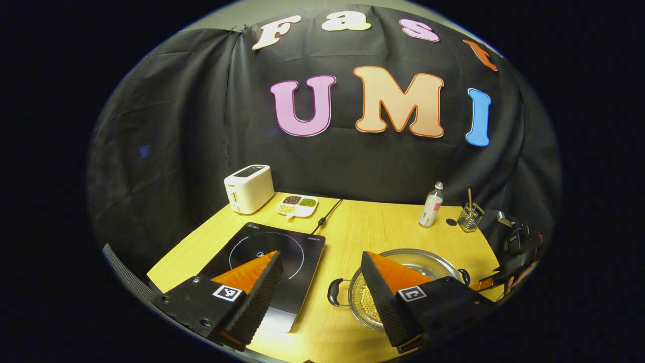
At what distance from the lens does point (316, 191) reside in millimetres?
726

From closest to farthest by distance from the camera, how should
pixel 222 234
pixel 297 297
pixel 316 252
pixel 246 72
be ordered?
pixel 297 297
pixel 316 252
pixel 222 234
pixel 246 72

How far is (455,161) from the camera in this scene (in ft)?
1.572

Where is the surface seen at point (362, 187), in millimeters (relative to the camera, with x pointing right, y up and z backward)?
(162, -11, -657)

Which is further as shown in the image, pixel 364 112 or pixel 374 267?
pixel 364 112

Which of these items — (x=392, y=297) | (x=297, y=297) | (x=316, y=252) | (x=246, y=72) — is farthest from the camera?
(x=246, y=72)

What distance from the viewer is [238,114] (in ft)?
2.146

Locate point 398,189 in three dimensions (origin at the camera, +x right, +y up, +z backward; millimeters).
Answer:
(312, -20, -617)

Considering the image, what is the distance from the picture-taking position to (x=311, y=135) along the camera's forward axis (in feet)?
2.012

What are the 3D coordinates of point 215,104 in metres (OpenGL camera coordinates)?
(-0.563, 0.476, -0.596)

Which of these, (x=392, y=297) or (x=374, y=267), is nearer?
(x=392, y=297)

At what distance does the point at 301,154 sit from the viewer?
0.664 meters

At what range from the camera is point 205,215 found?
2.386 ft

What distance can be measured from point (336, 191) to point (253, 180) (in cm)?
34.9

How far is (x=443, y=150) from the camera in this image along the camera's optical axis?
1.571 feet

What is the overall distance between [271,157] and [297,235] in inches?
17.82

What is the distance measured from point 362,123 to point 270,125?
0.391 m

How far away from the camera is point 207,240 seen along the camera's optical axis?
0.416 meters

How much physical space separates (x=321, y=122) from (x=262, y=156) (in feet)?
1.106

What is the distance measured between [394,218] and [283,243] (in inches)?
16.27

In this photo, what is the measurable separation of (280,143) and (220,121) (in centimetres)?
39.3

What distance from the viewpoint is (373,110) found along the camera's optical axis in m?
0.494

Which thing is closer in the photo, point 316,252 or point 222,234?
point 316,252
